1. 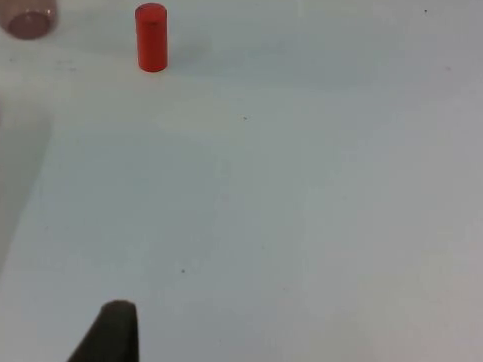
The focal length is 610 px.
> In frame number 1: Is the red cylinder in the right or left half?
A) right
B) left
B)
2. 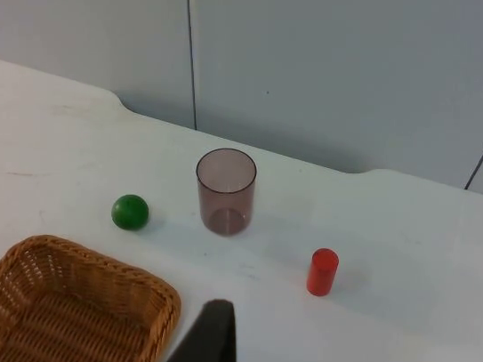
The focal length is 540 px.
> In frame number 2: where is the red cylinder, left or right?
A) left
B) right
B)
